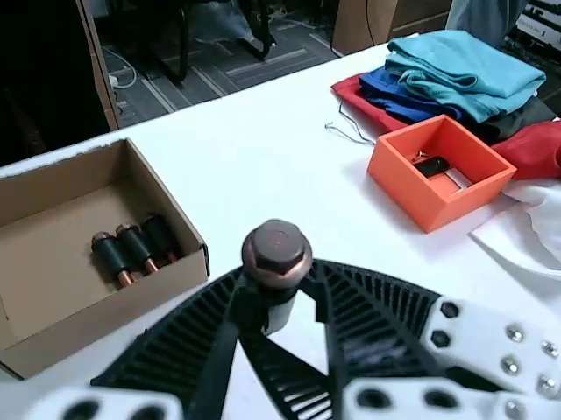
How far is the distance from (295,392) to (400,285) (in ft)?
0.158

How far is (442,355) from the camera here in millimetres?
117

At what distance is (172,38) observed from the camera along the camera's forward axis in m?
1.832

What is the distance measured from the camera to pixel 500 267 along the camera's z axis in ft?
1.229

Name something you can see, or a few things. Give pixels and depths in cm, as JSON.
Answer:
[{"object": "bolt", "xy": [278, 247], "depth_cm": 12.6}]

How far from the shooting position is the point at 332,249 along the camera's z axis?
373 millimetres

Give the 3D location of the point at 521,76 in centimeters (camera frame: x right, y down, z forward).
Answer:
(29.5, -16.2, 48.7)

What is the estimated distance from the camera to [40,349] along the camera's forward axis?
26.8 cm

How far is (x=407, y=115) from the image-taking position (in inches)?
18.33

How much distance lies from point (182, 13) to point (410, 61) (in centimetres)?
120.5

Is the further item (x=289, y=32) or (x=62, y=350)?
(x=289, y=32)

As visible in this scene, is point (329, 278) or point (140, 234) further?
point (140, 234)

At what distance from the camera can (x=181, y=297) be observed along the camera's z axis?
0.332m

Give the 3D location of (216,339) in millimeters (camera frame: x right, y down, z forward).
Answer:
(-16, 32, 97)

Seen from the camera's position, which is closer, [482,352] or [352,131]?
[482,352]

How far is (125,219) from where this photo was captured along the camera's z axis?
1.236ft

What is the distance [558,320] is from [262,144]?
0.335 meters

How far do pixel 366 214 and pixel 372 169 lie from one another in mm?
59
